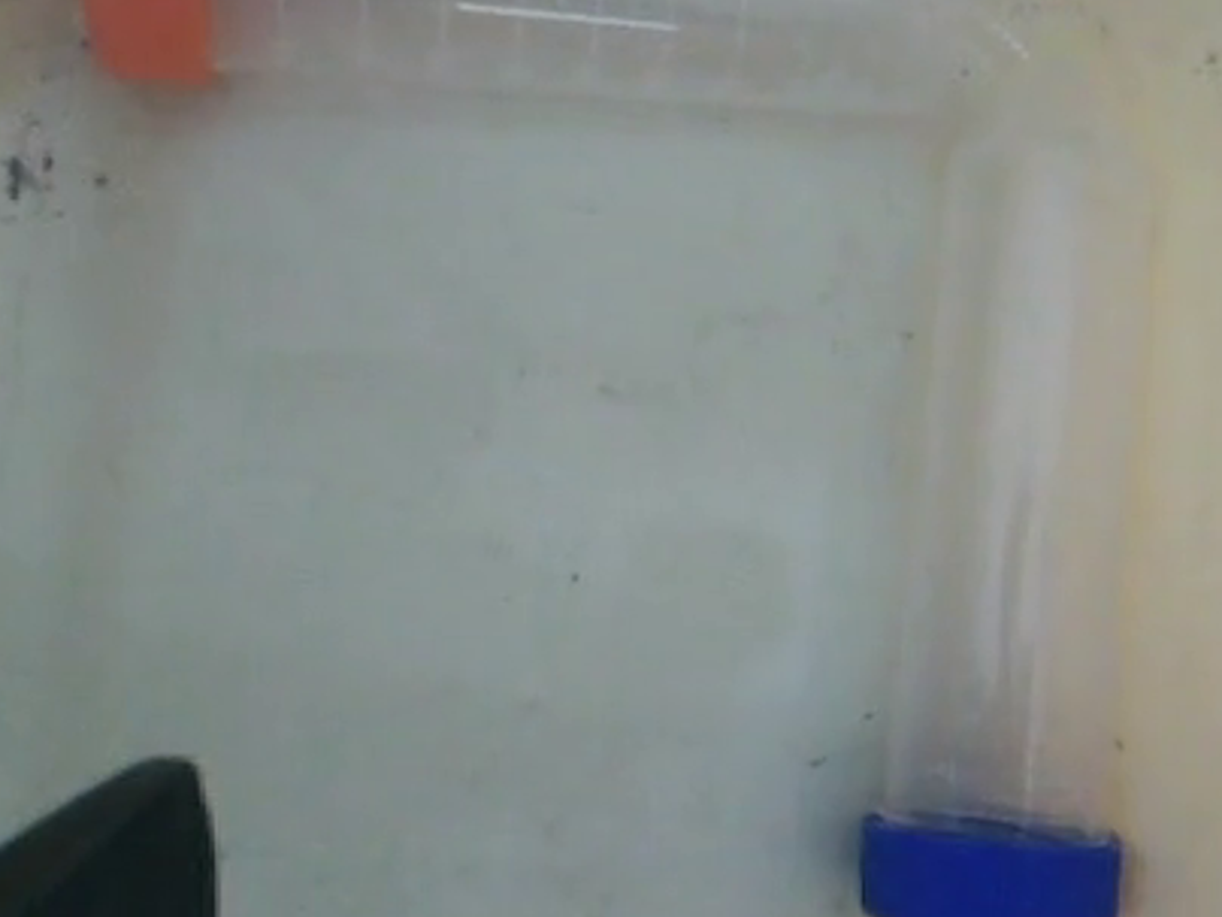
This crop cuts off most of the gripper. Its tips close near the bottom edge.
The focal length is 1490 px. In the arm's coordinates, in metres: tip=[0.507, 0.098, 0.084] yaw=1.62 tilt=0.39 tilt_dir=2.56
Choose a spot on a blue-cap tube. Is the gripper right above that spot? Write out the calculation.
Blue-cap tube: pixel (1020, 540)
Where the gripper would land: (658, 685)
Error right in the image ≈ 0.051 m
Error up in the image ≈ 0.020 m
Image right, in the arm's axes = (cos(yaw), sin(yaw)) = (cos(1.62), sin(1.62)) = (-0.049, 0.999)
Image up, in the arm's axes = (-sin(yaw), cos(yaw)) = (-0.999, -0.049)
Move = error right × image right + error up × image up = 0.051 × (-0.049, 0.999) + 0.020 × (-0.999, -0.049) = (-0.022, 0.050) m
Target = tip + move = (0.507, 0.098) + (-0.022, 0.050) = (0.485, 0.148) m
Distance to move = √((-0.022)² + 0.050²) = 0.055 m
Lined up (within 0.02 m)? 0.055 ≥ 0.02, so no
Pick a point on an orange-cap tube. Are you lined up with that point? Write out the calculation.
Orange-cap tube: pixel (552, 10)
Where the gripper would land: (658, 685)
Error right in the image ≈ -0.016 m
Error up in the image ≈ 0.088 m
Image right, in the arm's axes = (cos(yaw), sin(yaw)) = (cos(1.62), sin(1.62)) = (-0.049, 0.999)
Image up, in the arm's axes = (-sin(yaw), cos(yaw)) = (-0.999, -0.049)
Move = error right × image right + error up × image up = -0.016 × (-0.049, 0.999) + 0.088 × (-0.999, -0.049) = (-0.087, -0.020) m
Target = tip + move = (0.507, 0.098) + (-0.087, -0.020) = (0.420, 0.078) m
Distance to move = √((-0.087)² + (-0.020)²) = 0.089 m
Lined up (within 0.02 m)? 0.089 ≥ 0.02, so no
